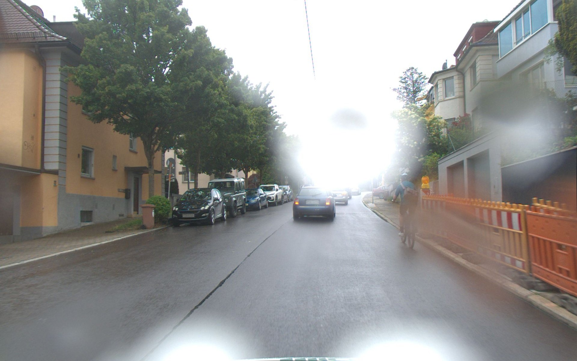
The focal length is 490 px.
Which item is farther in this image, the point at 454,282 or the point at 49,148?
the point at 49,148

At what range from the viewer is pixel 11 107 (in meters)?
19.2

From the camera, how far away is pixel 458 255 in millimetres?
9983

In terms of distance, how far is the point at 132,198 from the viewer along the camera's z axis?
87.9 ft

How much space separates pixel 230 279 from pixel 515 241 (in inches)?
179

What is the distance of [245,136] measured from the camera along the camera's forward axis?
100 feet

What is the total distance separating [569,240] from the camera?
5.85 m

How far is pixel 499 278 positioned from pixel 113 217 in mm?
21188

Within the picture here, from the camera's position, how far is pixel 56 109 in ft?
66.0

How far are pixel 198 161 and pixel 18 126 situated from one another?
575 inches

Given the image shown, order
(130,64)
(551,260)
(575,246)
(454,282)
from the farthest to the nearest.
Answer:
(130,64)
(454,282)
(551,260)
(575,246)

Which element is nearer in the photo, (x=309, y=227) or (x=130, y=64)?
(x=309, y=227)

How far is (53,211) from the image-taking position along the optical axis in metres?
19.4

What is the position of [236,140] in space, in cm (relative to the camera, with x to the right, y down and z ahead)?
(-357, -222, 3039)

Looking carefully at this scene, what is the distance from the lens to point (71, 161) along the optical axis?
68.6 ft

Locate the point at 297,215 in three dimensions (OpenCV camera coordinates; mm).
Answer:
(167, 1497, 19886)

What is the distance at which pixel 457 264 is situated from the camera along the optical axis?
943 centimetres

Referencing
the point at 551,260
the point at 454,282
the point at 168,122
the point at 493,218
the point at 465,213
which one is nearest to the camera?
the point at 551,260

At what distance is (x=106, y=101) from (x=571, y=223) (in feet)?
53.0

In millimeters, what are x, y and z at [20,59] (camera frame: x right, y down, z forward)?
(-10855, -4473, 19292)

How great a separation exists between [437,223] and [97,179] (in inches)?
663

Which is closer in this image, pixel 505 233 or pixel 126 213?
pixel 505 233

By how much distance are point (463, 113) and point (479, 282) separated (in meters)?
30.6
